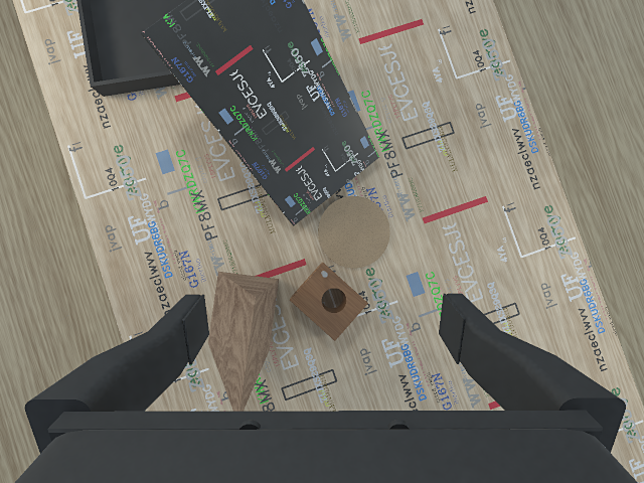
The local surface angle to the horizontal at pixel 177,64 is 35°.
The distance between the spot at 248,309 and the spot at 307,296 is 14.7 centimetres.
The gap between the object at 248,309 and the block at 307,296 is 2.0 centimetres.
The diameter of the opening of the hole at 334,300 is 3.1 centimetres.
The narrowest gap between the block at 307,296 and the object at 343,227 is 1.1 centimetres.
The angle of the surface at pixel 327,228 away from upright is 90°.
